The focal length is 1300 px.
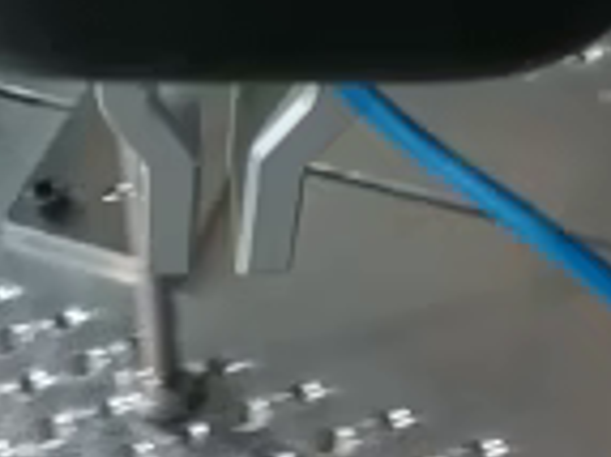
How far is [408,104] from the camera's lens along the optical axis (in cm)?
36.9

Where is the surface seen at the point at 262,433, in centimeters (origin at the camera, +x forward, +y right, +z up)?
(29.2, -1.0, -4.6)

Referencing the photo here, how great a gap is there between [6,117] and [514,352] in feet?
0.49

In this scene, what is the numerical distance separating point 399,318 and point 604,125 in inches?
3.57

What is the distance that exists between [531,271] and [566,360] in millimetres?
27

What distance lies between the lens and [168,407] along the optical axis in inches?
11.53

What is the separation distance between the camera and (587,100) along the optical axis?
0.37 metres

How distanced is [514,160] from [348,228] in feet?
0.17

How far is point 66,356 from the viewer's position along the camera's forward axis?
11.89 inches

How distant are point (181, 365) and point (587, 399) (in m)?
0.09

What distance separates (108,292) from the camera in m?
0.32

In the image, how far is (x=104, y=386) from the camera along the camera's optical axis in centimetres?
29.7

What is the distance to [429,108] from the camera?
0.37m

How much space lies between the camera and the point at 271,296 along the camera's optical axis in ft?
1.04

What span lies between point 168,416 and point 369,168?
9.5 centimetres

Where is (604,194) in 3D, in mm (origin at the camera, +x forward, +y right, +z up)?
(348, 76, 9)

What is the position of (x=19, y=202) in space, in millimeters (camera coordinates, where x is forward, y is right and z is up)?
(328, -73, 6)

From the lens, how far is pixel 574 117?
0.37 m
